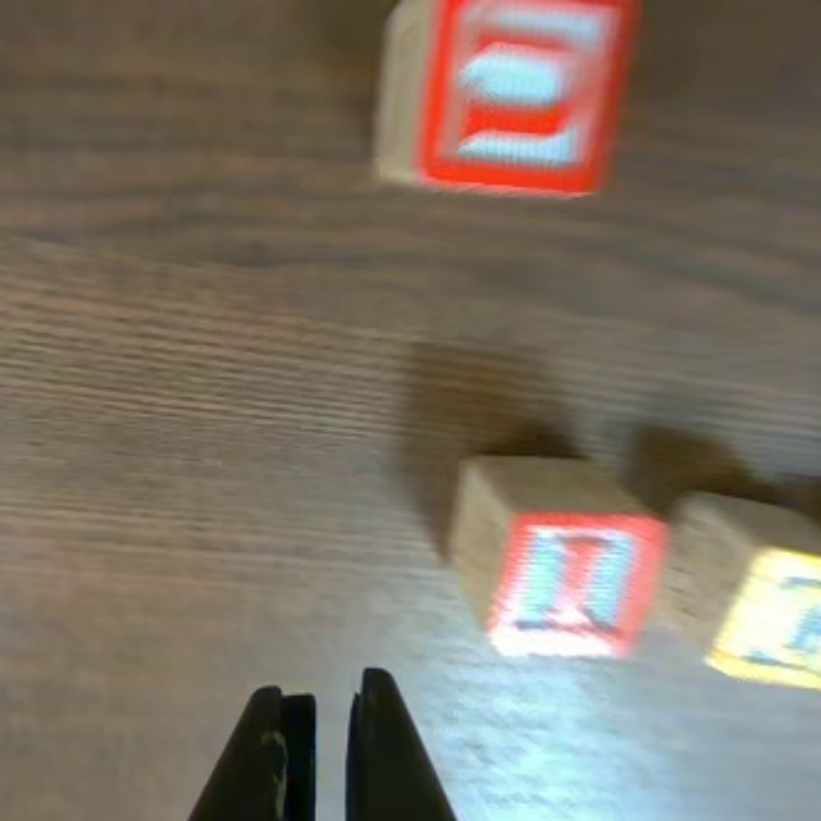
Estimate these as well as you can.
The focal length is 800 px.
distance camera the cube at [775, 600]
About 6.3 inches
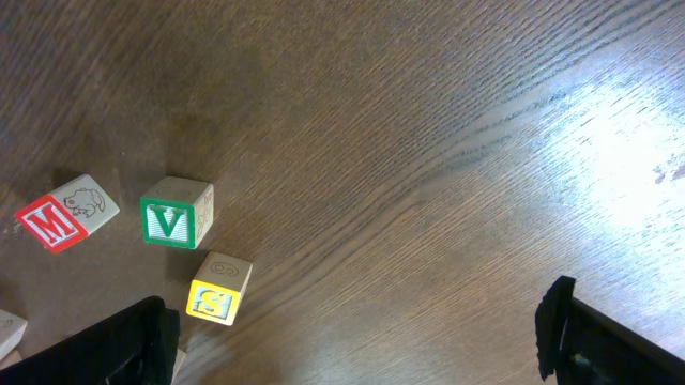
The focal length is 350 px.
distance camera the block at [177, 203]
About 7.4 inches
